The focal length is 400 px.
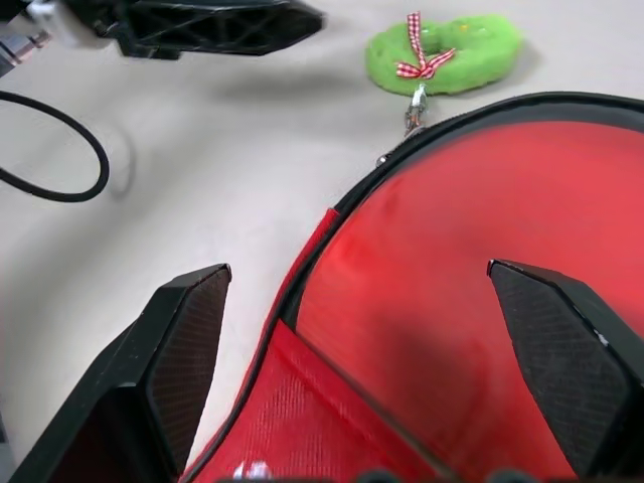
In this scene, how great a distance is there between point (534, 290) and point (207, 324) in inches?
2.78

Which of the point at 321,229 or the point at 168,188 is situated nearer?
the point at 321,229

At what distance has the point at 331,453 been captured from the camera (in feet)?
0.389

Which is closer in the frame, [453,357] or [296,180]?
[453,357]

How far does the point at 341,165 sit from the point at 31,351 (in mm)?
184

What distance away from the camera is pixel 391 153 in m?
0.171

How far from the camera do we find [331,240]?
0.160m

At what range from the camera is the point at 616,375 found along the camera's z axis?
6.0 cm

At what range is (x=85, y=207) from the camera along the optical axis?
0.243 meters

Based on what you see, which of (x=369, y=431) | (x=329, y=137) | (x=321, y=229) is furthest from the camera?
(x=329, y=137)

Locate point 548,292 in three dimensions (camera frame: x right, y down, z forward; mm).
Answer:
(46, 10, 78)

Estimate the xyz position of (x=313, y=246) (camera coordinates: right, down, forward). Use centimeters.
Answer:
(-0.2, 0.2, 16.1)

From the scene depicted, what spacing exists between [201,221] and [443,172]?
0.414 ft

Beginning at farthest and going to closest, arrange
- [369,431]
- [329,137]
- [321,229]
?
[329,137] > [321,229] > [369,431]

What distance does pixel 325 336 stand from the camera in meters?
0.142

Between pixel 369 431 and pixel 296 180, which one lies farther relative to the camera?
pixel 296 180

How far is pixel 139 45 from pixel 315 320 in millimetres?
143

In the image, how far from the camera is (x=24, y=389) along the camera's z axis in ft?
0.616

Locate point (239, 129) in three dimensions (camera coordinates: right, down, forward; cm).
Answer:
(-4.7, -6.8, 24.2)

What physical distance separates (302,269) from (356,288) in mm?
23

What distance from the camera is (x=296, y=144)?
0.221 meters

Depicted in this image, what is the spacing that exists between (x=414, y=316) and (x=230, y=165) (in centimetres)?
14.2

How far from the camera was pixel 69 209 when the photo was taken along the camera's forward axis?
0.245 meters
